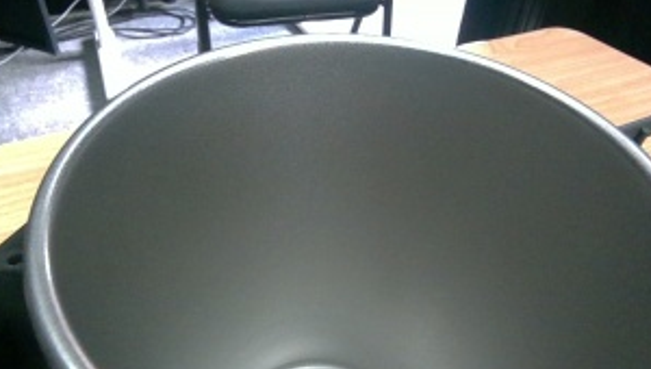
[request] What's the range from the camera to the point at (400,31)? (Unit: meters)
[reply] Roughly 1.852 m.
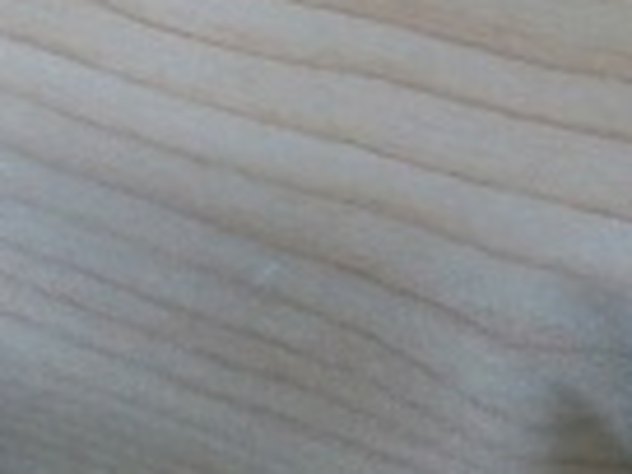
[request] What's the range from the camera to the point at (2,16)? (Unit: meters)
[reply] Roughly 0.125 m.
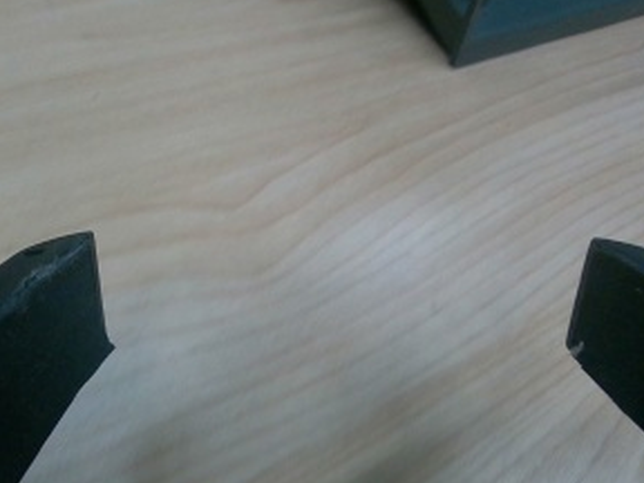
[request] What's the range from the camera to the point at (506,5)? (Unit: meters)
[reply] Roughly 0.211 m.
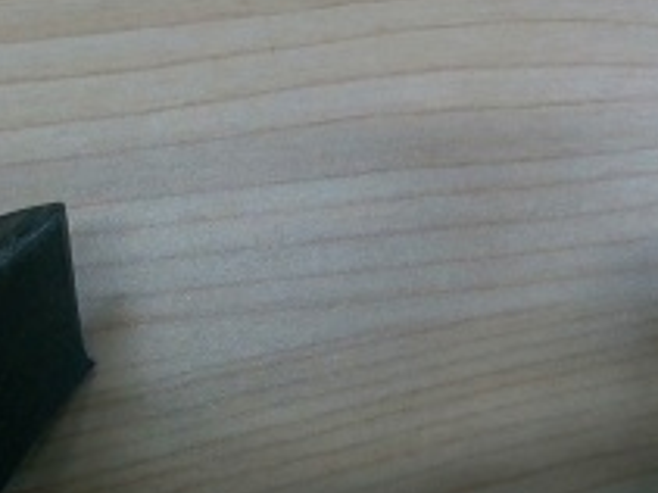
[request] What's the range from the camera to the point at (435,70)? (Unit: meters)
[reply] Roughly 0.116 m.
